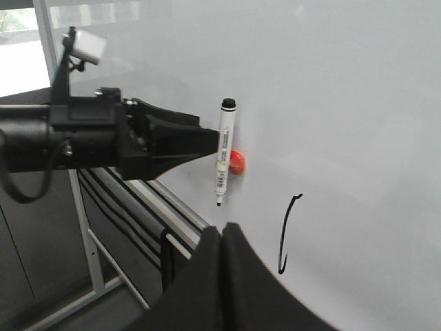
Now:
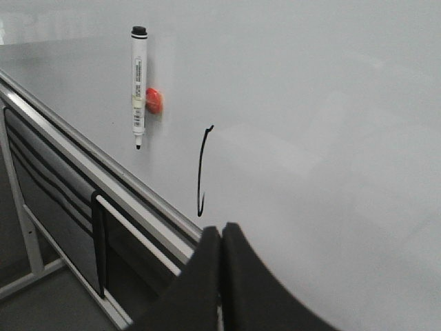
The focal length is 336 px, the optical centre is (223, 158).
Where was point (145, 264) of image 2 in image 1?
hidden
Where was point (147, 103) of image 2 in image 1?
[231, 167]
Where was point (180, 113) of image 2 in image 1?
[265, 177]
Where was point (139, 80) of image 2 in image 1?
[226, 147]
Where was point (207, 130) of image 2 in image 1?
[294, 197]
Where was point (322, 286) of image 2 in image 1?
out of view
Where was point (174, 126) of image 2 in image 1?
[257, 188]
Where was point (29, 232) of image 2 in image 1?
[92, 253]
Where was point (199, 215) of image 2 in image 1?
[280, 273]
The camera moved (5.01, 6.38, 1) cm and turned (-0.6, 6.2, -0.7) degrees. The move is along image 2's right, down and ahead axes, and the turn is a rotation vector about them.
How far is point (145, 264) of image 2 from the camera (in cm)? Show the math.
Same point in image 1: hidden, so can't triangulate
Estimated depth ≈ 54.4 cm
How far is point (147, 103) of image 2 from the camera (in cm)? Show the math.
Same point in image 1: (231, 167)
Lens distortion: small
Corrected for the turn = (231, 167) rotated by (0.6, -6.2, 0.7) degrees = (194, 163)
Disparity in y = 163 - 103 = 60 px
Pixels from centre = 163 - 158 = 5 px
Depth = (focal length · move down - pixels from centre · move ahead) / disparity = (336 · 6.38 - 5 · 1) / 60 = (2143.68 - 5) / 60 = 2138.68 / 60 = 35.6 cm
